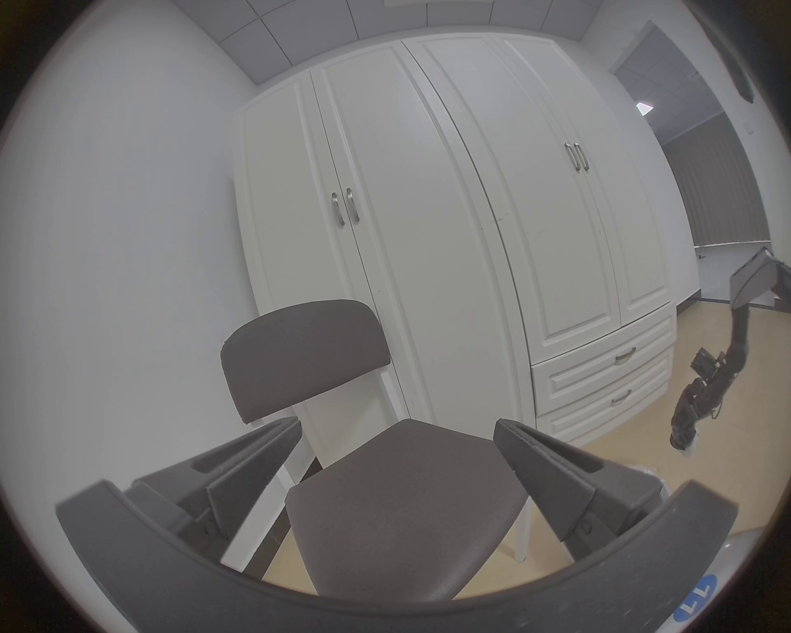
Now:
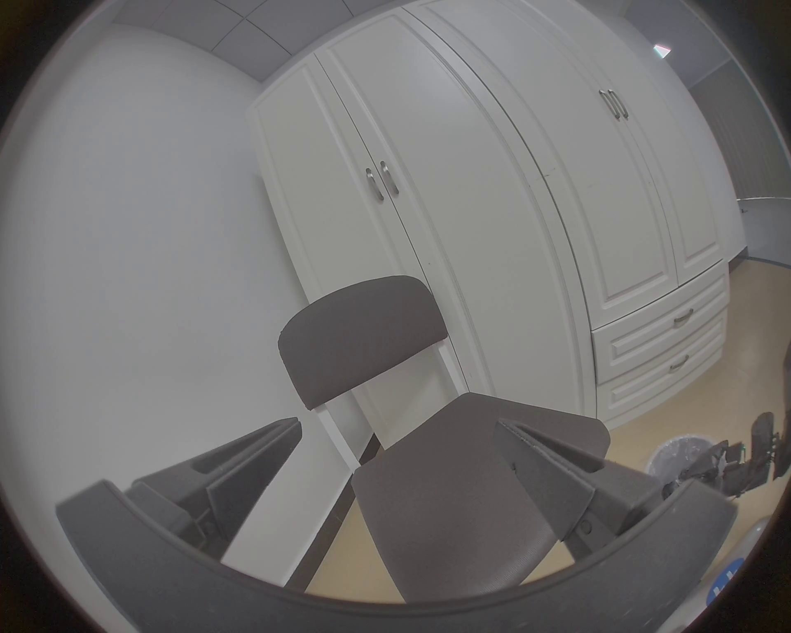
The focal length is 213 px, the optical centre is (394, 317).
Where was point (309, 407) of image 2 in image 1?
[246, 420]
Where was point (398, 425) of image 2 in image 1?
[338, 446]
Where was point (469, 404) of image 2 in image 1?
[409, 429]
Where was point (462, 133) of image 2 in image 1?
[427, 173]
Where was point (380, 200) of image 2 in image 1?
[340, 225]
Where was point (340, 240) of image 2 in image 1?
[298, 257]
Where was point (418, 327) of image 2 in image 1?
[362, 352]
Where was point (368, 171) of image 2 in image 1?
[334, 195]
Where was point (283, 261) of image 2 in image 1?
[241, 269]
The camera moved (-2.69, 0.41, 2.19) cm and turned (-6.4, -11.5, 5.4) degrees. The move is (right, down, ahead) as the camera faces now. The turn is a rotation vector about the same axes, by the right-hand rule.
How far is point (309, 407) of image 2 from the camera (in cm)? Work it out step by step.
Same point in image 1: (246, 420)
Lens distortion: too large to triangulate
Depth ~ 40.0 cm
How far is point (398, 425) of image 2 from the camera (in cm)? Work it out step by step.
Same point in image 1: (338, 446)
Lens distortion: too large to triangulate
Depth ~ 72.4 cm
